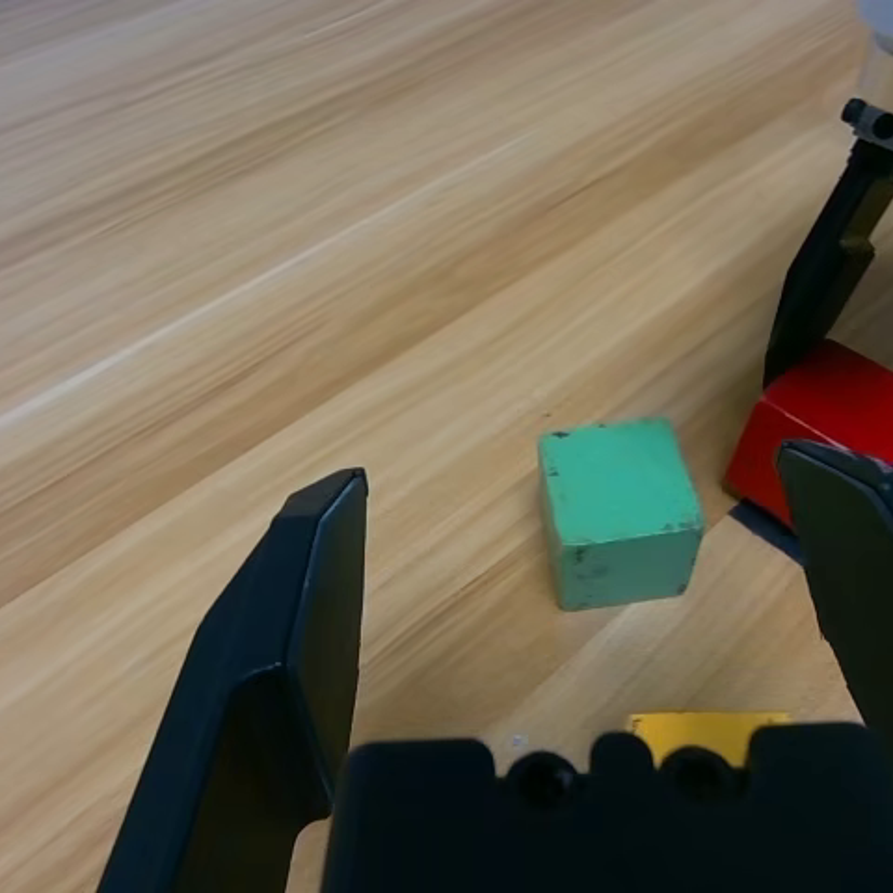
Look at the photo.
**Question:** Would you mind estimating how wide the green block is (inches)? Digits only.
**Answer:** 1.6

